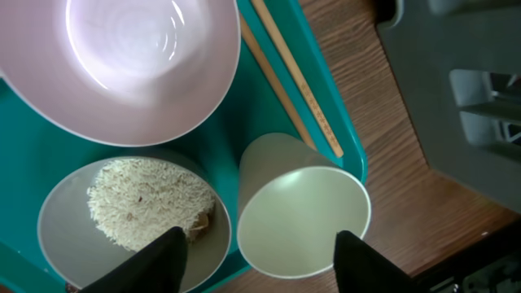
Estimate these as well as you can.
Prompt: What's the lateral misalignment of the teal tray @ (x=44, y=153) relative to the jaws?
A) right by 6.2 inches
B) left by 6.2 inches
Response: B

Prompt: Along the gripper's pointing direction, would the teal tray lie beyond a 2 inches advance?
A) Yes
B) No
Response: A

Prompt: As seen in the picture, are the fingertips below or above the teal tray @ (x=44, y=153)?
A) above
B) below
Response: B

